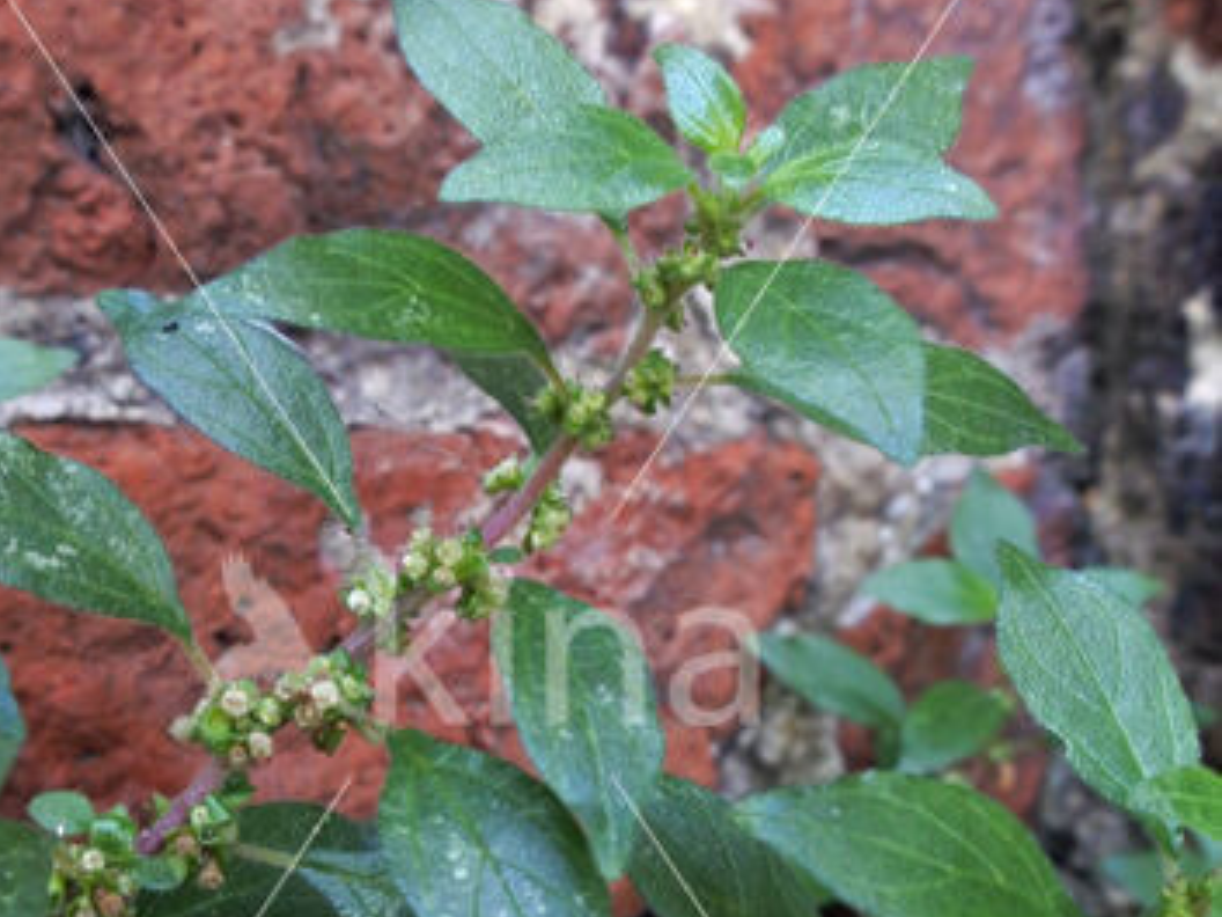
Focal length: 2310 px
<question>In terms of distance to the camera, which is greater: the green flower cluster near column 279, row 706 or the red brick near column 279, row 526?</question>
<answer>I think the red brick.</answer>
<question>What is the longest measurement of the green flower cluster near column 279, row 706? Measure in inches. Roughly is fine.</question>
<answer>I make the green flower cluster near column 279, row 706 about 1 in.</answer>
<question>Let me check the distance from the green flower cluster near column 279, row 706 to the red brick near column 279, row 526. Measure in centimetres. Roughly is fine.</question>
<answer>That's roughly 15 cm.</answer>
